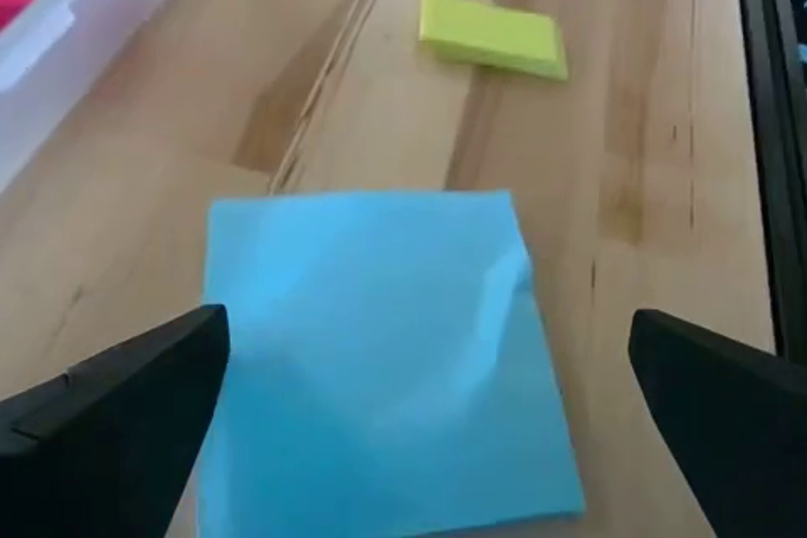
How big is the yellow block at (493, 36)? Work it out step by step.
Real size ≈ 4.8 cm
Opposite edges: (419, 23), (563, 49)
Apparent size = √((563 - 419)² + (49 - 23)²) = 146 px
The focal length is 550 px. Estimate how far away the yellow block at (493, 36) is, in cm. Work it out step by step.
Distance = focal length × real size / apparent size = 550 × 4.8 / 146 = 18.1 cm
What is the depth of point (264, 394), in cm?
11.4
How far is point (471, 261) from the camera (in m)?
0.133
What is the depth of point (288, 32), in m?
0.170
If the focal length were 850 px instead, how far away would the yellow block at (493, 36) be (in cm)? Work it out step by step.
Distance = focal length × real size / apparent size = 850 × 4.8 / 146 = 27.9 cm
